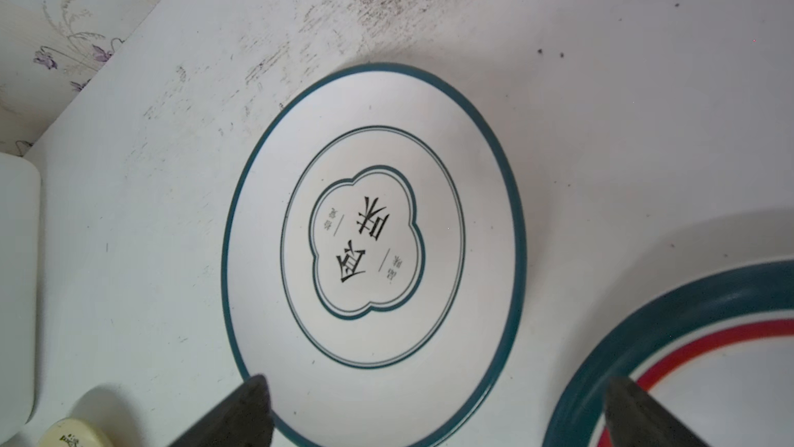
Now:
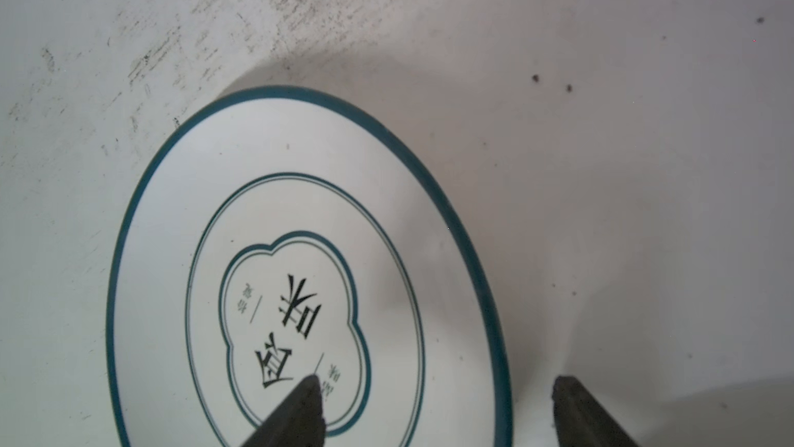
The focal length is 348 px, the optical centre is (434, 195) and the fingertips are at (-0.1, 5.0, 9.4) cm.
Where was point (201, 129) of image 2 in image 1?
[305, 101]
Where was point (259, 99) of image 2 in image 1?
[352, 75]
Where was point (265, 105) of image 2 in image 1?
[356, 78]
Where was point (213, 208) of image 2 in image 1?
[309, 158]
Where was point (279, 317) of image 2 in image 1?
[356, 228]
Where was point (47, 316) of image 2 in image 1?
[158, 262]
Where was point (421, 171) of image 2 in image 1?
[468, 106]
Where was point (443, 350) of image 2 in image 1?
[479, 227]
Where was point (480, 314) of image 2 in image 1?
[507, 191]
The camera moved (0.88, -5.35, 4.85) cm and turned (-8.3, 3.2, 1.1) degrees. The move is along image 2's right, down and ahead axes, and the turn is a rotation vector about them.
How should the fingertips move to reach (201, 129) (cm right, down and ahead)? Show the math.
In image 1: (305, 101)
Lens distortion: small
With the camera's turn undone = (305, 101) rotated by (8.3, -3.2, -1.1) degrees = (272, 44)
Disparity in y = 44 − 129 = -85 px
Pixels from centre = 44 − 195 = -151 px
Depth = (focal length × move down − pixels from centre × move ahead) ÷ disparity = (348 × (-5.35) − (-151) × 4.85) ÷ (-85) = (-1861.8 − (-732.35)) ÷ (-85) = -1129.45 ÷ (-85) = 13.3 cm
Right of the camera ≈ -9.0 cm
Down from the camera ≈ -2.4 cm
From the fingertips = (right, down, depth) − fingertips = (-9.0, -2.4, 13.3) − (-0.1, 5.0, 9.4) = (-8.9, -7.4, 3.9) cm
Between the fingers? no
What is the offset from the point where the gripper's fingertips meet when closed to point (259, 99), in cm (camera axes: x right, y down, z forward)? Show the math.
In image 1: (352, 75)
Lens distortion: small
With the camera's turn undone = (352, 75) rotated by (8.3, -3.2, -1.1) degrees = (322, 15)
Disparity in y = 15 − 99 = -84 px
Pixels from centre = 15 − 195 = -180 px
Depth = (focal length × move down − pixels from centre × move ahead) ÷ disparity = (348 × (-5.35) − (-180) × 4.85) ÷ (-84) = (-1861.8 − (-873)) ÷ (-84) = -988.8 ÷ (-84) = 11.8 cm
Right of the camera ≈ -5.9 cm
Down from the camera ≈ -3.0 cm
From the fingertips = (right, down, depth) − fingertips = (-5.9, -3.0, 11.8) − (-0.1, 5.0, 9.4) = (-5.8, -8.0, 2.4) cm
Between the fingers? no
